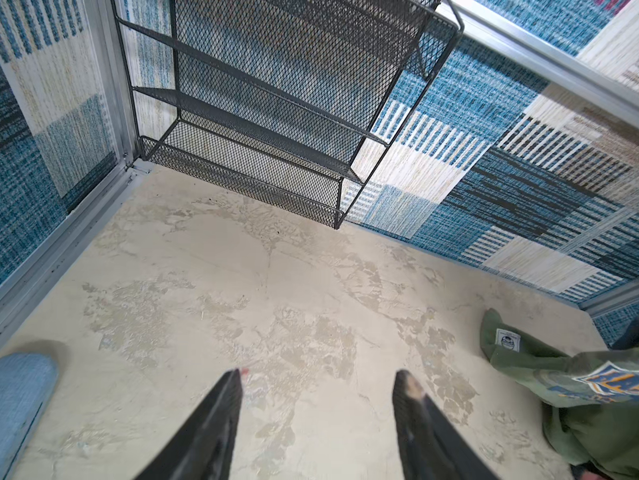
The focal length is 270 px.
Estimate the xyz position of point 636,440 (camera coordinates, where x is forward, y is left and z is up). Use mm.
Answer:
(385, -436, -257)

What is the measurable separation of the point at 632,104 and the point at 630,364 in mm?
330

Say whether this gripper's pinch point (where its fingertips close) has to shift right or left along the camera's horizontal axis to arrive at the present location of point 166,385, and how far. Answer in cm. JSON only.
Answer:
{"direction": "left", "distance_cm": 18.4}

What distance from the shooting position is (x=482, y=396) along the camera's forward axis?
1.555 ft

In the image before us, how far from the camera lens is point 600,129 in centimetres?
44.2

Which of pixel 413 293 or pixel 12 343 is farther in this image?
pixel 413 293

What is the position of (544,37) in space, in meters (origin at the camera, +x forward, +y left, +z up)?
(0.361, -0.307, 0.257)

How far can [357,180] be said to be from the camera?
40.7 centimetres

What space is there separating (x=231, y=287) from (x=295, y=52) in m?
0.351

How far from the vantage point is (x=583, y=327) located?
69.3 centimetres

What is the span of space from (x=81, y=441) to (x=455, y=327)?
57.8 cm

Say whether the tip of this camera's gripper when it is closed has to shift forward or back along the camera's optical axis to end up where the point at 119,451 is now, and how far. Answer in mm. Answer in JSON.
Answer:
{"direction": "forward", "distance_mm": 190}

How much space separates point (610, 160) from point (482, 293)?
1.051 ft

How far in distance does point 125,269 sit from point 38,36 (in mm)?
284

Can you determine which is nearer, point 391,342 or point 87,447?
point 87,447

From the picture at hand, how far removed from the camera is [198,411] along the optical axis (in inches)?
2.89

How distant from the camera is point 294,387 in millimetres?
378

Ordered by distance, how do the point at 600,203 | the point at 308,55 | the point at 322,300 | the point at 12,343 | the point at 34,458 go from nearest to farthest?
1. the point at 34,458
2. the point at 12,343
3. the point at 308,55
4. the point at 322,300
5. the point at 600,203

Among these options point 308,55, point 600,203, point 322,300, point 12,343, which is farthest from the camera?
point 600,203

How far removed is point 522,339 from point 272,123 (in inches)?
24.33

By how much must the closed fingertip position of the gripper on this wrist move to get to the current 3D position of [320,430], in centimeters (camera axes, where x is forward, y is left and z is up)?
(26.5, -0.2, -18.5)

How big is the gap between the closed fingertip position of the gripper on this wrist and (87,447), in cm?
33.4

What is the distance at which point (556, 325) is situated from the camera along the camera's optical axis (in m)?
0.657

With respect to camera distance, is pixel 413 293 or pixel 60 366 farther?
pixel 413 293

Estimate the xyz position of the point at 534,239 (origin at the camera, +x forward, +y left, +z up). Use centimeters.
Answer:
(63.0, -49.9, 0.2)

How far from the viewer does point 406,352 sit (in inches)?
18.49

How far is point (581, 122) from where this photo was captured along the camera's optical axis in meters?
0.437
